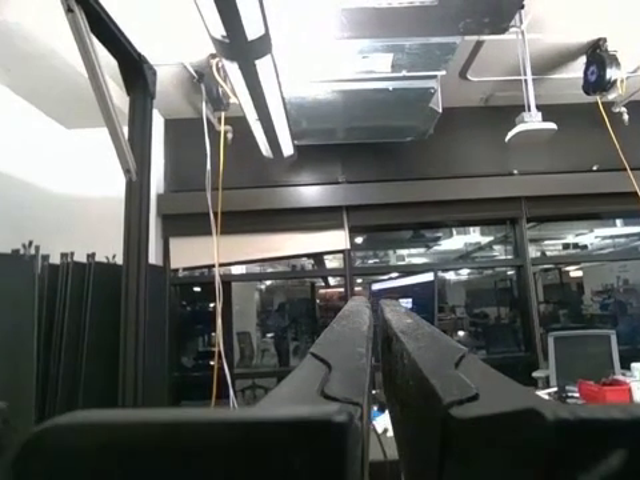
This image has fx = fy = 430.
### Estimate, in the real 3D scene, the distance from pixel <479, 379> to pixel <88, 62>. Measure in m.
0.81 meters

### I need to know which of pixel <88, 62> and pixel <479, 379> is farther from the camera.
pixel <88, 62>

### I'm trying to tell which is farther from the camera, pixel <44, 80> or pixel <262, 387>.
pixel <262, 387>

### Guess how far pixel <506, 243> is from the lens. Measure in m.
3.72 meters

